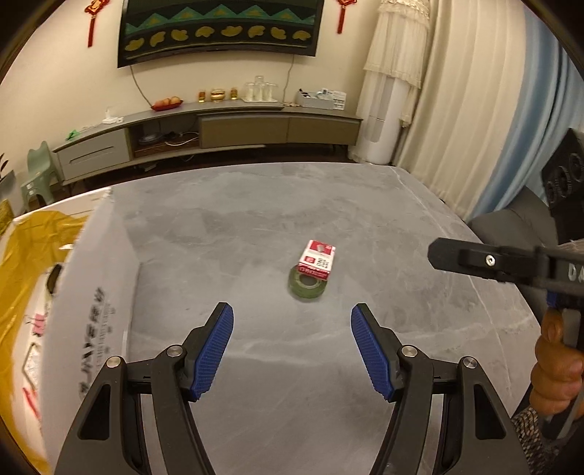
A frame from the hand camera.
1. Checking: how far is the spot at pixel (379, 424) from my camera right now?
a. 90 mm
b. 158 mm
b
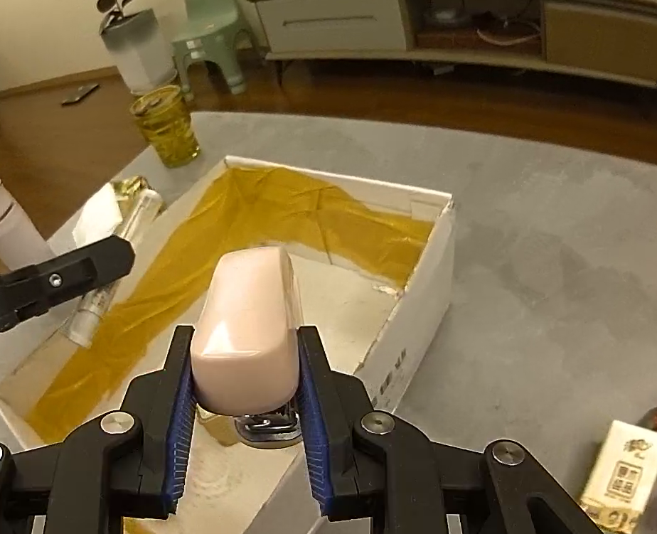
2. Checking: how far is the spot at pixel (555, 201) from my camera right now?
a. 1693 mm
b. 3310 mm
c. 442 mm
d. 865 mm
c
